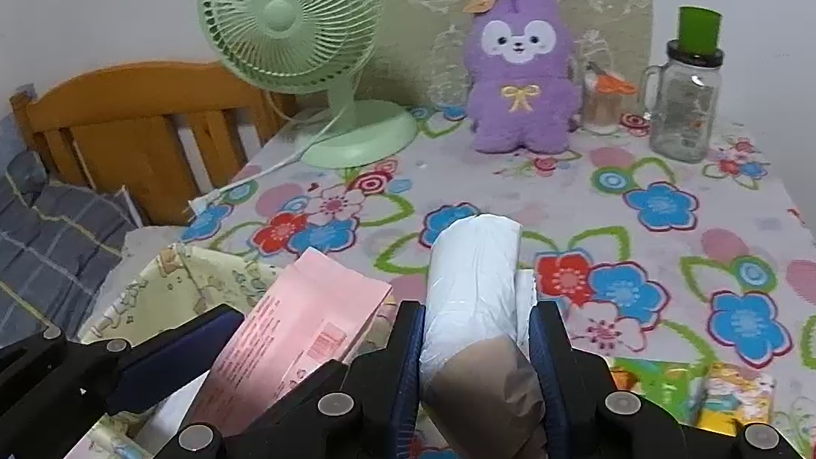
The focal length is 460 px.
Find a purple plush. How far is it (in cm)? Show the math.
Location: (524, 99)
Opposite edges: (470, 73), (567, 67)
Span in the image = sqrt((567 - 470)^2 + (73 - 67)^2) = 97 px
Real span: about 12.2 cm
Depth = focal length * real span / span in the image = 460 * 12.2 / 97 = 57.9 cm
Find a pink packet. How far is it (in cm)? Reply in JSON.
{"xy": [315, 313], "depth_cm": 14.1}
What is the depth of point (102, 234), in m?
0.746
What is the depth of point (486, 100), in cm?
55.5
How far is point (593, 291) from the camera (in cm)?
37.9
